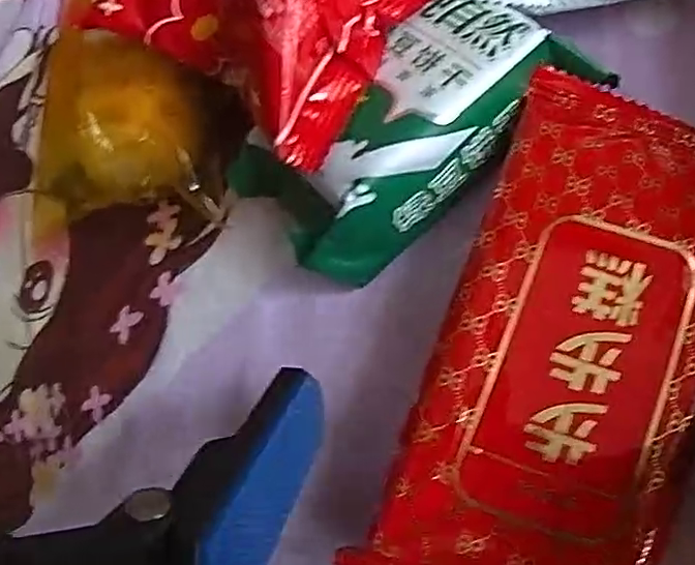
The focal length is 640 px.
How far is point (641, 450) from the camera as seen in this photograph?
0.10 metres

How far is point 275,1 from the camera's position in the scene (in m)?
0.12

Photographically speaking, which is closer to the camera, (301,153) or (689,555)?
(689,555)

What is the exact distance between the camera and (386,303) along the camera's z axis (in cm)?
14.4

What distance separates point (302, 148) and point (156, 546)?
0.08 m

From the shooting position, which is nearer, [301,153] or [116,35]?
[301,153]

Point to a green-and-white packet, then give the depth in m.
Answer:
[415,181], 0.129 m

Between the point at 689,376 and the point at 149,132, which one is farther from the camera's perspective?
the point at 149,132

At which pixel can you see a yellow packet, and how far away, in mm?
(125, 119), 148 mm

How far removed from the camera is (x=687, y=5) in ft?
0.45

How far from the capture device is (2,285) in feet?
0.67

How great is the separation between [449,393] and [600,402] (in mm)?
27

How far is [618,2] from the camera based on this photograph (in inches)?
5.69

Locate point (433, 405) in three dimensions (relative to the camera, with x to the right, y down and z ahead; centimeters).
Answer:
(1.5, 2.2, 11.2)

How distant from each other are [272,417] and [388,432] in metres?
0.04

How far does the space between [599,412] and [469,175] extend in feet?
0.19

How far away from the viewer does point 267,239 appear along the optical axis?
163mm

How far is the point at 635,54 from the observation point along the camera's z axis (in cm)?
13.8

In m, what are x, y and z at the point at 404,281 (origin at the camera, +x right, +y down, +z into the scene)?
(0.013, 0.000, 0.144)
